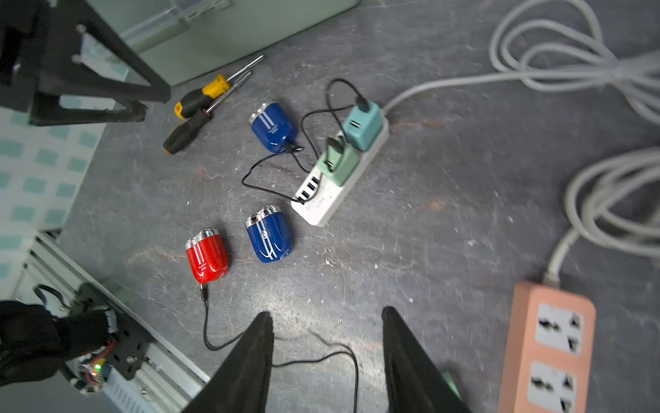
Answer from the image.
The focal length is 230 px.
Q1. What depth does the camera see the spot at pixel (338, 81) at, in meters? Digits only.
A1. 0.354

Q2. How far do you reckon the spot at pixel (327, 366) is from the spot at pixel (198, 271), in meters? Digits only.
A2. 0.217

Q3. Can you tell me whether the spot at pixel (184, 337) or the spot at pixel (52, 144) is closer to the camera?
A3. spot at pixel (184, 337)

